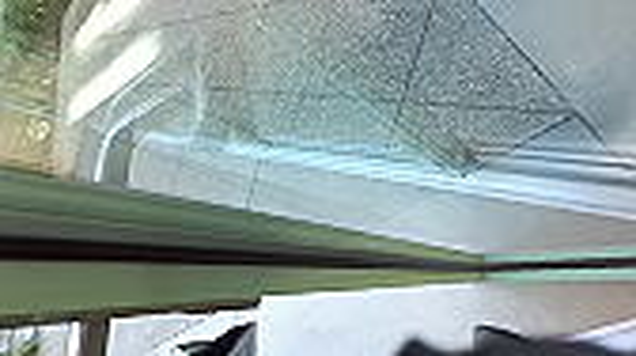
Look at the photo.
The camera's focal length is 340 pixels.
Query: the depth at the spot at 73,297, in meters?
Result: 0.157 m
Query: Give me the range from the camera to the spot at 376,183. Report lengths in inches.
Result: 49.9 in
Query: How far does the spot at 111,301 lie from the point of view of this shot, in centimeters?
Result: 17.2 cm
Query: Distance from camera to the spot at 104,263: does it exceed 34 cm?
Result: no
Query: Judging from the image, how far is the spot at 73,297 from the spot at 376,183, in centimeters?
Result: 116.0 cm
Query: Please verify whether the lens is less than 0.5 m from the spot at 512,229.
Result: no
